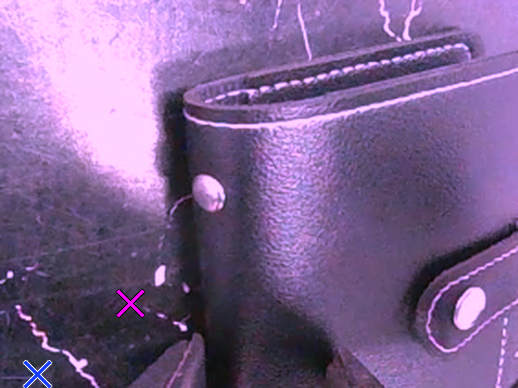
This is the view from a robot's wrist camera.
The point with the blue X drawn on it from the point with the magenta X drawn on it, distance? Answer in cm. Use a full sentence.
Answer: The direct distance between the point with the blue X drawn on it and the point with the magenta X drawn on it works out to 2.2 cm.
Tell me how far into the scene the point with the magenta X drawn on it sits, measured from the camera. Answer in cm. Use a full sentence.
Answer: From where the picture was taken, the point with the magenta X drawn on it is about 13.6 cm away.
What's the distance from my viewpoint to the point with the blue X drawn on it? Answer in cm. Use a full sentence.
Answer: From the look of it, the point with the blue X drawn on it is 13.0 cm from the camera.
